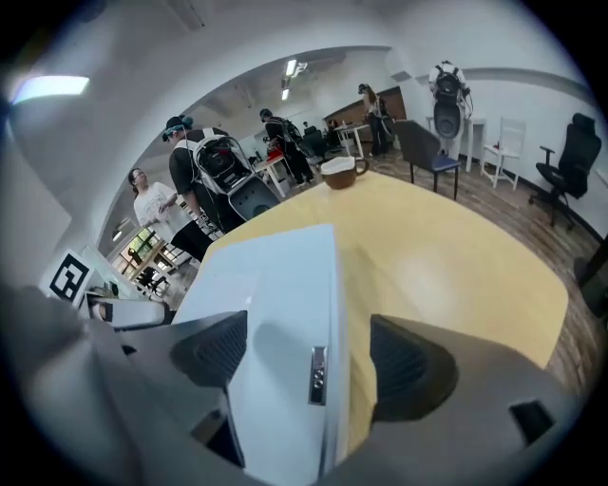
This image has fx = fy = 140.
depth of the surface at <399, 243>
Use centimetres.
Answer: The camera is separated from the surface at <399, 243> by 20.6 centimetres.
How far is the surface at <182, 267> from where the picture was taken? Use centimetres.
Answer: The surface at <182, 267> sits 269.5 centimetres from the camera.
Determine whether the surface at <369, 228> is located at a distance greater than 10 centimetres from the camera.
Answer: Yes
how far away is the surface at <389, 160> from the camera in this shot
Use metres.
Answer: From the lens, the surface at <389, 160> is about 2.422 metres away.
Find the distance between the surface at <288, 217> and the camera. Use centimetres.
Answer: In this image, the depth of the surface at <288, 217> is roughly 39.6 centimetres.
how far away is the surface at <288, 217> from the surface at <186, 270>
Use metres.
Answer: The direct distance between the surface at <186, 270> and the surface at <288, 217> works out to 3.334 metres.
